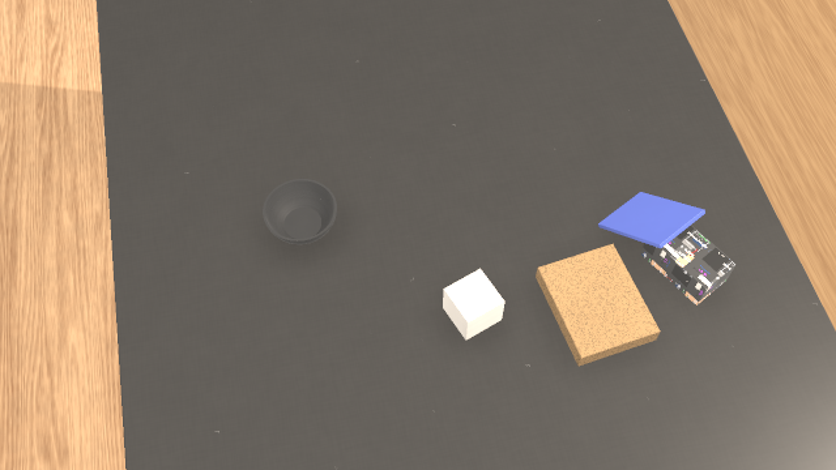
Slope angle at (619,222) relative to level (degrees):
36°
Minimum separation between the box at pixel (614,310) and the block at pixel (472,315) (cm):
6.2 centimetres
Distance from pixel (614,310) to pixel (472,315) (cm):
17.5 centimetres
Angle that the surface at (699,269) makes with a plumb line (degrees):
90°
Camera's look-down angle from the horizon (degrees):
59°
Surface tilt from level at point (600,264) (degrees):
0°
